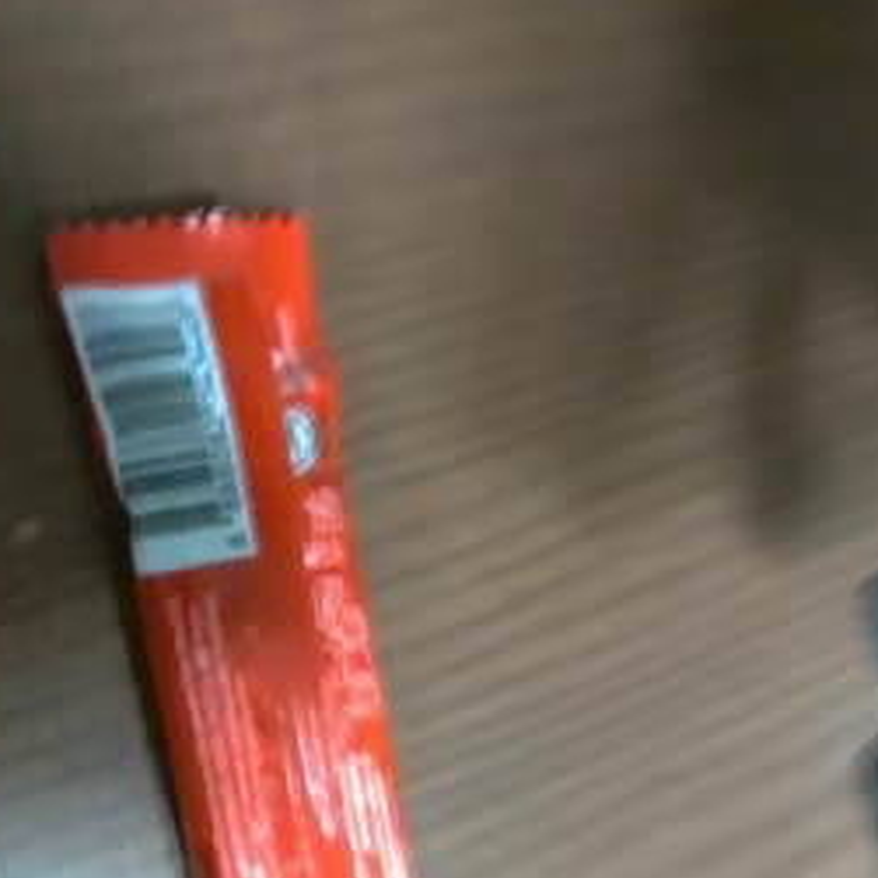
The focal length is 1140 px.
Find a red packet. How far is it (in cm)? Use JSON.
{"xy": [183, 288], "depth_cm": 13.5}
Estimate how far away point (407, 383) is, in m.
0.153
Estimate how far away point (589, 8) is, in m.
0.163
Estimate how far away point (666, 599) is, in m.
0.174
